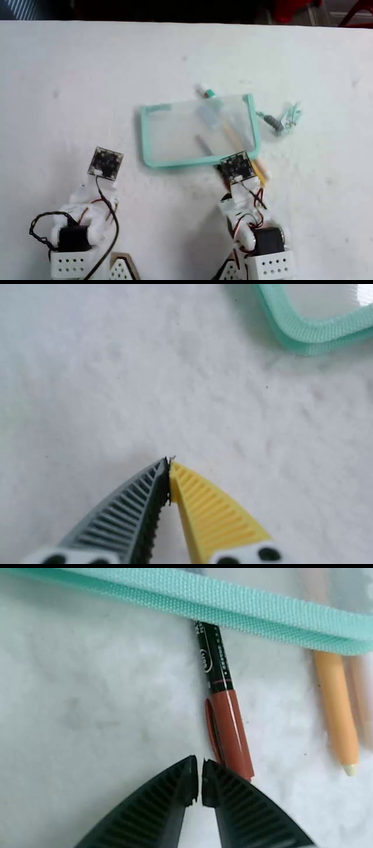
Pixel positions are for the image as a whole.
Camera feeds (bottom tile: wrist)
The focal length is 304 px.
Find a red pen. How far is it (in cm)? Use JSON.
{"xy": [229, 720], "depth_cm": 16.1}
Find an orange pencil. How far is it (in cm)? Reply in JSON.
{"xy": [336, 714], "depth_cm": 17.6}
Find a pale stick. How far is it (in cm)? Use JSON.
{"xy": [371, 714], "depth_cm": 18.2}
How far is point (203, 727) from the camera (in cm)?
16.8
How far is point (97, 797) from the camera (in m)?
0.16
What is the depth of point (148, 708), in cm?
16.1
